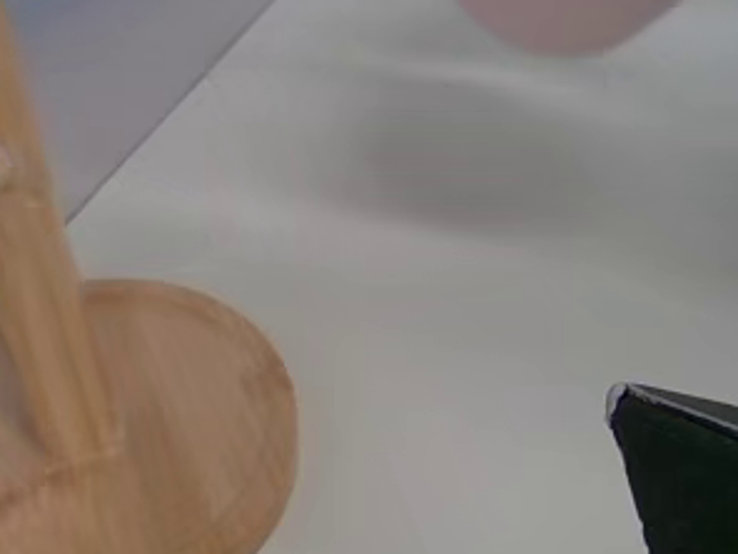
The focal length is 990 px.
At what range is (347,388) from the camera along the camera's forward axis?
0.30m

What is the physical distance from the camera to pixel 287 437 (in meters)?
0.28

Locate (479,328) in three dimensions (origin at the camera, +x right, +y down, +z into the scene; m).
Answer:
(0.034, 0.017, 0.320)

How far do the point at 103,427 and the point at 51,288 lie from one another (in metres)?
0.06

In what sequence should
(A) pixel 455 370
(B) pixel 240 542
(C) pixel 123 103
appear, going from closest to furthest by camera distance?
(B) pixel 240 542
(A) pixel 455 370
(C) pixel 123 103

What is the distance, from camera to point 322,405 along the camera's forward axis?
0.970 ft

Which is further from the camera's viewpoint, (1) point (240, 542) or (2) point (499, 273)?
(2) point (499, 273)

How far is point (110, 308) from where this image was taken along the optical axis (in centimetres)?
32.3

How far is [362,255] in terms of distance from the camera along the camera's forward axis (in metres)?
0.35

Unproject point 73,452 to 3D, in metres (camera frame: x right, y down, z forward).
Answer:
(-0.082, 0.049, 0.264)

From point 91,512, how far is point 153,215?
14.3cm

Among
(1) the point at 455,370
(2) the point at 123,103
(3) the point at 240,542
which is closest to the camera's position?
(3) the point at 240,542

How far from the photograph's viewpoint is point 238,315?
32.0 cm

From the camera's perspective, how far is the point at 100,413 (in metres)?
0.26

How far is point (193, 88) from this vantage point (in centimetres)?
44.1

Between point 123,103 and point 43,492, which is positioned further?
point 123,103

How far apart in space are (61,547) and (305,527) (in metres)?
0.07

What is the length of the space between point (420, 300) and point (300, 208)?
0.07 m

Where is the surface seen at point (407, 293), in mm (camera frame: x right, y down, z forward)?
(12, 6, 332)

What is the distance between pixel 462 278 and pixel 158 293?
0.334 ft

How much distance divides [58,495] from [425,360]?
119mm

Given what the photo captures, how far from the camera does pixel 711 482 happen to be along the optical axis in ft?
0.30
